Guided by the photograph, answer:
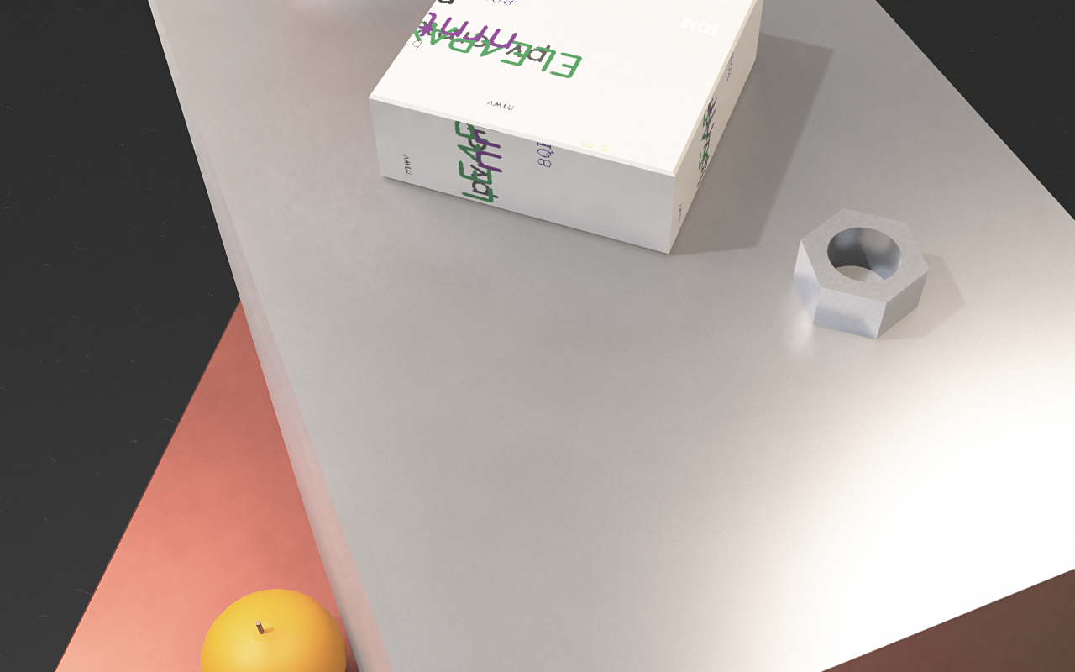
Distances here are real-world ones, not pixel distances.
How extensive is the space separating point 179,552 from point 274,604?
0.119 m

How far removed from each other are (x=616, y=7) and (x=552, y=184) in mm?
54

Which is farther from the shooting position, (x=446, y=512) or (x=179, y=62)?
(x=179, y=62)

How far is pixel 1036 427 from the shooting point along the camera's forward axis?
29.2 cm

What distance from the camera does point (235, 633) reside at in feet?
2.160

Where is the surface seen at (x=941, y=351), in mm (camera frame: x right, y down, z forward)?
(92, 4, 305)

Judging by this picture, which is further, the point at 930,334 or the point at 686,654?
the point at 930,334

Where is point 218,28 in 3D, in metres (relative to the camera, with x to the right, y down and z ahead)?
(-0.092, -0.088, 0.383)

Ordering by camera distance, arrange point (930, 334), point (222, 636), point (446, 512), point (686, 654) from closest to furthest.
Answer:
point (686, 654), point (446, 512), point (930, 334), point (222, 636)

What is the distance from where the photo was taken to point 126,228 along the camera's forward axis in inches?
75.34

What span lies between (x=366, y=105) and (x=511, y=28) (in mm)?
49

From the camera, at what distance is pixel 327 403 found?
11.82 inches

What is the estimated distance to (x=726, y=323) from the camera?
1.023ft

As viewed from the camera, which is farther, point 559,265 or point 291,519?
point 291,519

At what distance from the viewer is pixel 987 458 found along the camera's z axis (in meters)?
0.287

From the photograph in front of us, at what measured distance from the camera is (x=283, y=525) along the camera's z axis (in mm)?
772

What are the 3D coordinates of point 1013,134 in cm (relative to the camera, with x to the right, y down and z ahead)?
(71.0, -30.0, 199.0)

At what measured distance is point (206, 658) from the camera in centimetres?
66.3

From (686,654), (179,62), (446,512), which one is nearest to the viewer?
(686,654)

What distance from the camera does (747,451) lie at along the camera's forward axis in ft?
0.951

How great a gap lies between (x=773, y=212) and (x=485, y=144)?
0.074 metres

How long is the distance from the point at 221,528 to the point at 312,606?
12.0cm

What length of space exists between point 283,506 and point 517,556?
52.8 cm
